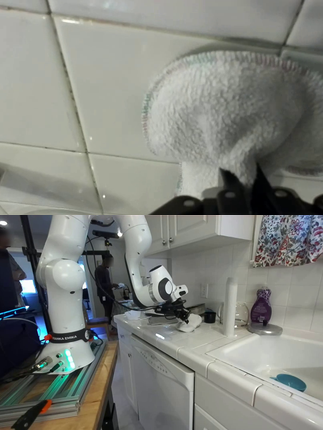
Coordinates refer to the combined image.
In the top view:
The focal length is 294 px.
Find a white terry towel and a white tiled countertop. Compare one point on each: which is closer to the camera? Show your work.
White terry towel: pixel (224, 108), depth ≈ 13.8 cm
White tiled countertop: pixel (121, 75), depth ≈ 16.3 cm
Compare the depths: 13.8 < 16.3
Closer to the camera: white terry towel
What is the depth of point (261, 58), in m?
0.132
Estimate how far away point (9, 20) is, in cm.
14.1
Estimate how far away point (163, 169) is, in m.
0.235
